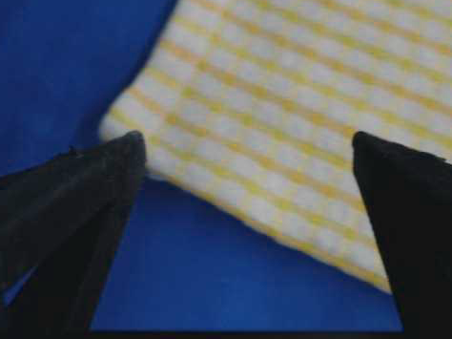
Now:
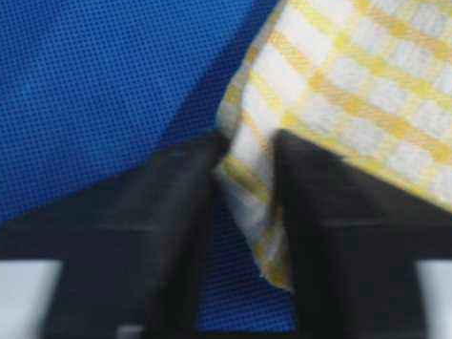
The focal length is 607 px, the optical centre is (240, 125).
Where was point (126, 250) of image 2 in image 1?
on the gripper
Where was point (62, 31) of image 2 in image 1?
[5, 54]
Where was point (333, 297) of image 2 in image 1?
on the gripper
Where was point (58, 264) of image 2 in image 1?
on the gripper
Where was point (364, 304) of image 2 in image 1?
on the gripper
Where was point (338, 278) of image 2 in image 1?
on the gripper
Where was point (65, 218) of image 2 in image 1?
on the gripper
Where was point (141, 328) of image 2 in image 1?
on the gripper
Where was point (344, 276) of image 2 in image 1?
on the gripper
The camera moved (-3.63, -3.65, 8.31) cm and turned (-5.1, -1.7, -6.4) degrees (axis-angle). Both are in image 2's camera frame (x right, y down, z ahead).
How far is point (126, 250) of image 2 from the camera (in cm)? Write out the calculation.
In image 1: it moves with the camera, so can't triangulate
Estimated depth ≈ 9.0 cm
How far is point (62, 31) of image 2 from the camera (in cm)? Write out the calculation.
In image 1: (5, 54)
Lens distortion: small
With the camera's turn undone = (5, 54) rotated by (5.1, 1.7, 6.4) degrees = (34, -25)
Disparity in y = -25 − 31 = -56 px
Pixels from centre = -25 − 125 = -150 px
Depth = (focal length × move down − pixels from centre × move ahead) ÷ disparity = (607 × (-3.65) − (-150) × 8.31) ÷ (-56) = (-2215.55 − (-1246.5)) ÷ (-56) = -969.05 ÷ (-56) = 17.3 cm
